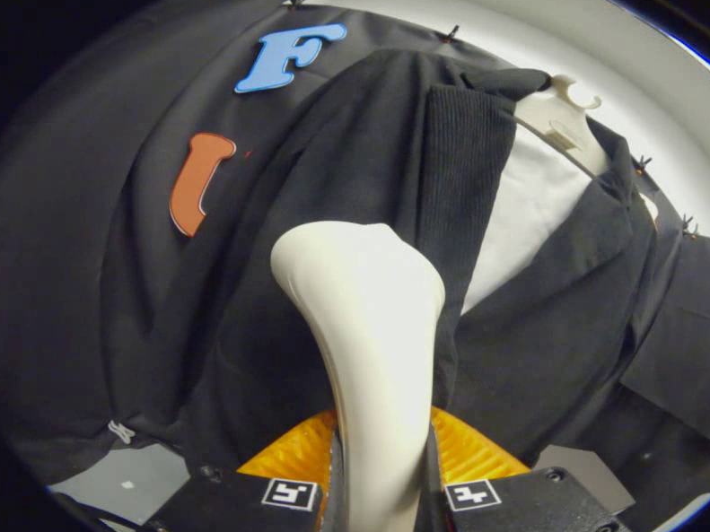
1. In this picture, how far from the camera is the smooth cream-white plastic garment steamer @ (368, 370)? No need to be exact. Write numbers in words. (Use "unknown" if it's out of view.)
ten centimetres
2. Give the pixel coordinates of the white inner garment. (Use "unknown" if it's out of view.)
(525, 207)
